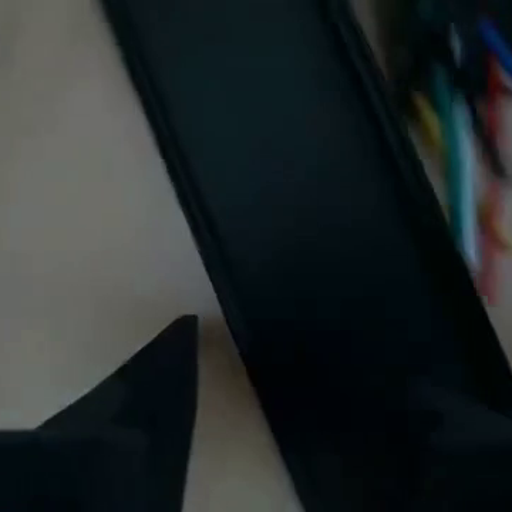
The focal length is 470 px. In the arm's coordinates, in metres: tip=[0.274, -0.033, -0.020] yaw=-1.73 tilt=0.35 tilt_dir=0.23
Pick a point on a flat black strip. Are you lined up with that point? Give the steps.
Flat black strip: pixel (319, 285)
Going straight down, the gripper lands at: (251, 336)
Offset right in the image ~ 0.014 m
Offset up in the image ~ 0.013 m
Image right, in the arm's axes = (cos(yaw), sin(yaw)) = (cos(-1.73), sin(-1.73)) = (-0.159, -0.987)
Image up, in the arm's axes = (-sin(yaw), cos(yaw)) = (0.987, -0.159)
Move = offset right * image right + offset up * image up = 0.014 * (-0.159, -0.987) + 0.013 * (0.987, -0.159) = (0.011, -0.016) m
Target = tip + move = (0.274, -0.033) + (0.011, -0.016) = (0.285, -0.049) m
Distance to move = sqrt(0.011**2 + (-0.016)**2) = 0.019 m
Lined up (within 0.02 m)? 0.019 < 0.02, so yes
